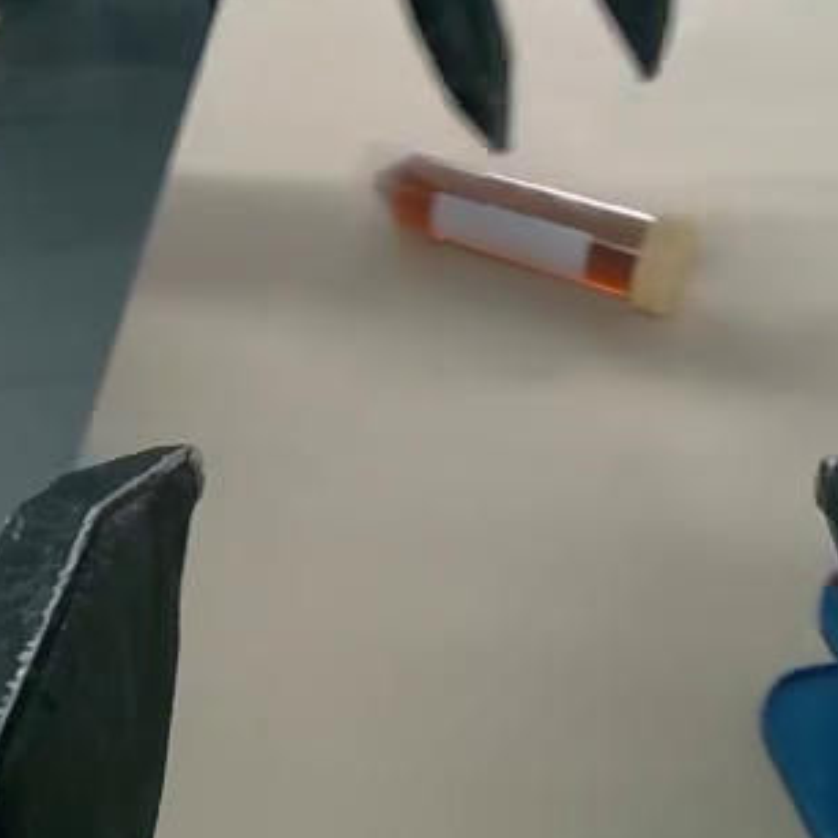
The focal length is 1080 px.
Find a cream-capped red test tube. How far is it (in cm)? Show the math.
Location: (628, 256)
Opposite edges: (384, 198), (688, 271)
Span in pixels = sqrt((688 - 384)^2 + (271 - 198)^2) = 313 px
Actual span ≈ 10.4 cm
Depth = focal length * actual span / span in pixels = 1080 * 10.4 / 313 = 35.9 cm
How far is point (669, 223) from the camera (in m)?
0.335
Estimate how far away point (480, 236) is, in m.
0.352
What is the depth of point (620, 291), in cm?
33.6
